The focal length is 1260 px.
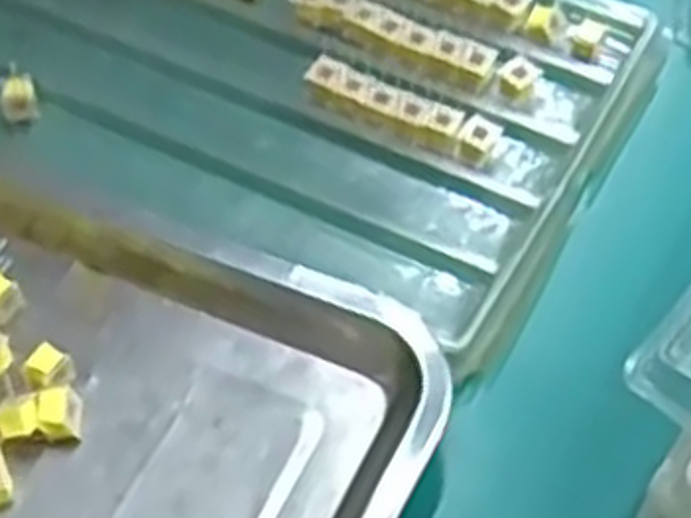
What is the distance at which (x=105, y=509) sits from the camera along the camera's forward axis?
427mm

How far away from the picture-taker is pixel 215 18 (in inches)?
22.63

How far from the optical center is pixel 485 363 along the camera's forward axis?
0.461m

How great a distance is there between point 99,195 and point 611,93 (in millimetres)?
215

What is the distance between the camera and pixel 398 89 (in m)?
0.524

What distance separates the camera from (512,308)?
47.5 centimetres

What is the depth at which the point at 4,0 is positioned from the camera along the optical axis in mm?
575

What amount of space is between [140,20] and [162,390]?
0.648 feet

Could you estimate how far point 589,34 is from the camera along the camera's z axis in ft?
1.827

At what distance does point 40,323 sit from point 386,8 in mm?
203

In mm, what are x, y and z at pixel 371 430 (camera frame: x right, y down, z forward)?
(9, 60, 436)

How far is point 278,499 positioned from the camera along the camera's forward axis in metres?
0.426

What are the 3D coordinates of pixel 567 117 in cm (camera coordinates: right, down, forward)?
(9.1, -5.8, 53.1)

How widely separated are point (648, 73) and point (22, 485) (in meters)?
0.309

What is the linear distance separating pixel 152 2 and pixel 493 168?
0.589ft

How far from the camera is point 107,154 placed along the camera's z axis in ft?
1.732

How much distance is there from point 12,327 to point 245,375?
0.301 ft

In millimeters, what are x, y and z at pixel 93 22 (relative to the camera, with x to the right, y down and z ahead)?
(-114, -106, 572)
